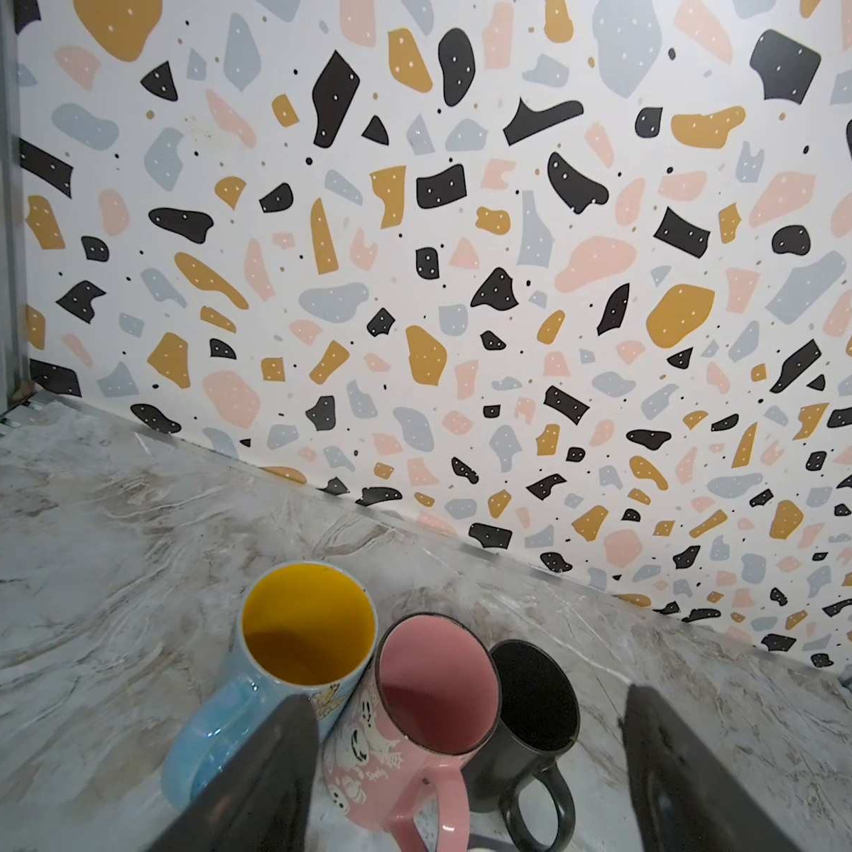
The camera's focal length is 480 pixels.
Should an alarm that triggers when the black mug at (540, 711) is right of the gripper in the camera view stay silent?
no
Which direction in the camera image, left or right, would you advise sending the gripper so it ends up nearer the black mug at (540, 711)?
right
